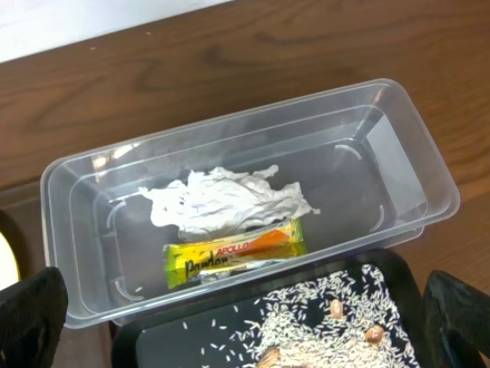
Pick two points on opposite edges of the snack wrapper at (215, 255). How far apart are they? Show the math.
Actual size: about 13.5 cm
Edge pixels: (165, 267), (302, 235)
Apparent size = sqrt((302 - 165)^2 + (267 - 235)^2) = 141 px
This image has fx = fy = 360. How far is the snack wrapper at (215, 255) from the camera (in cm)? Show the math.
Distance = focal length * actual size / apparent size = 360 * 13.5 / 141 = 34.5 cm
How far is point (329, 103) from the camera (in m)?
0.335
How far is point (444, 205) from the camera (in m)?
0.278
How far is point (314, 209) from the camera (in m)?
0.378
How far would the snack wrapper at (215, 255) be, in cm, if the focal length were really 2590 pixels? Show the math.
Distance = focal length * actual size / apparent size = 2590 * 13.5 / 141 = 248.0 cm
